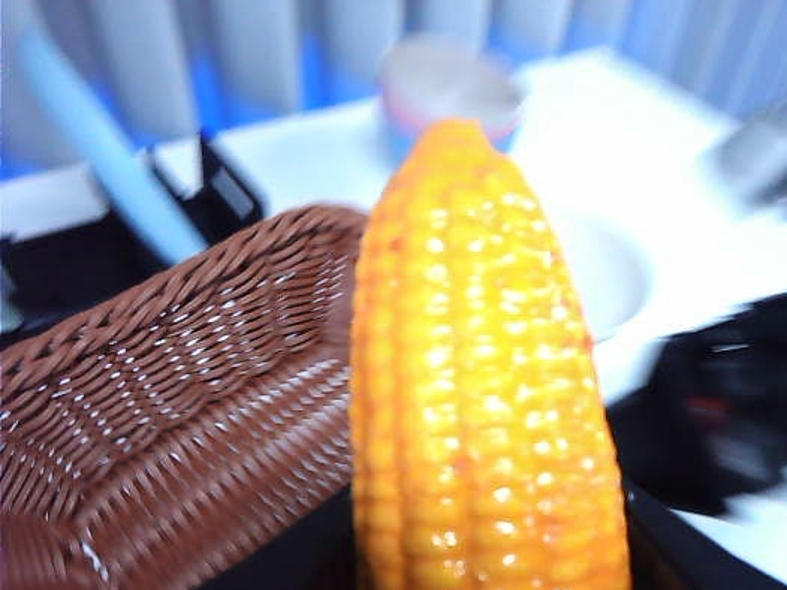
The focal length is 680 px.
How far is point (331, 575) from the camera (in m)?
0.101
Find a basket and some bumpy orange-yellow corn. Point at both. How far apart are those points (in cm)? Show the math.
Basket: at (174, 426), depth ≈ 36.6 cm
Bumpy orange-yellow corn: at (494, 547), depth ≈ 9.3 cm
Offset in the image plane ≈ 17.0 cm
Depth offset = 36.6 - 9.3 = 27.3 cm
Straight-line distance = √(offset in the image plane² + depth offset²) = √(17.0² + 27.3²) = 32.2 cm
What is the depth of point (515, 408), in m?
0.096
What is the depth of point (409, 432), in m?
0.096
